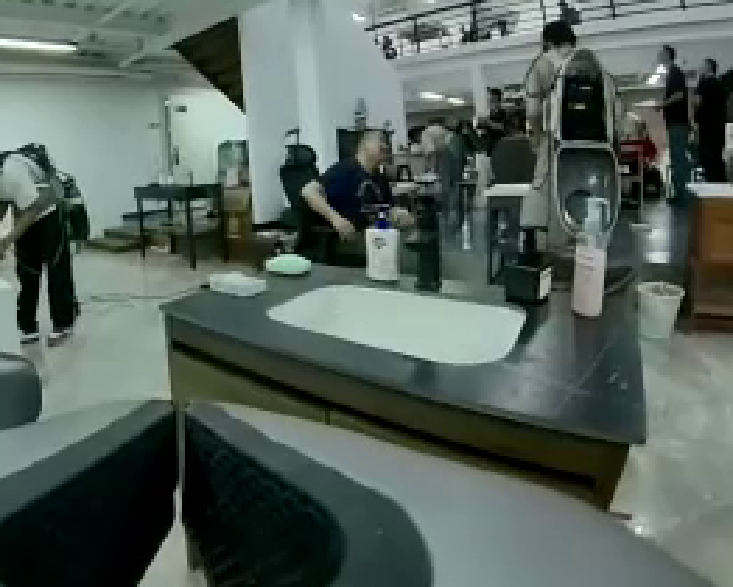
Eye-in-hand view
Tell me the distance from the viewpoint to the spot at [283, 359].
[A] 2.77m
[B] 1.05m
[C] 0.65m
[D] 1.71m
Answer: [C] 0.65m
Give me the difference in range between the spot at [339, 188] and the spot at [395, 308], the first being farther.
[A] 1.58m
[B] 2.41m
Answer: [A] 1.58m
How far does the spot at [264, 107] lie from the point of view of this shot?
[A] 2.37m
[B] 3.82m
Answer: [B] 3.82m
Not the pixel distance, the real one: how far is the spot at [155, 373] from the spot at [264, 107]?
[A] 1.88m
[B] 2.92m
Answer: [B] 2.92m
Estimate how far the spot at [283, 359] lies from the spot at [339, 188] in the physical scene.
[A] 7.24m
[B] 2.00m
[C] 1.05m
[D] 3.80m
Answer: [B] 2.00m
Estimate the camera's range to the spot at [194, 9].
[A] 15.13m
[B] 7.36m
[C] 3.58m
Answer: [C] 3.58m
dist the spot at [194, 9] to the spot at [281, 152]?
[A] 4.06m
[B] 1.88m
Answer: [B] 1.88m
